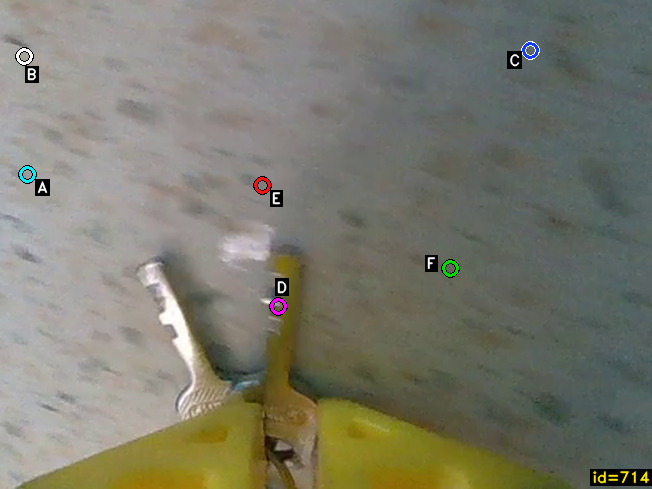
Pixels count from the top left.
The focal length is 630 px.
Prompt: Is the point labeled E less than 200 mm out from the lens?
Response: yes

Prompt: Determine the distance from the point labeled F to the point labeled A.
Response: 64 mm

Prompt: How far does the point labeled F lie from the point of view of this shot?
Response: The camera is 76 mm from the point labeled F.

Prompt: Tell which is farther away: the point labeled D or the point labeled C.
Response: The point labeled D sits farther back.

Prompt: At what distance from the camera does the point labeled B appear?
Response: Looks like 82 mm.

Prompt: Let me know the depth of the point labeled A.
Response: Estimated at 92 mm.

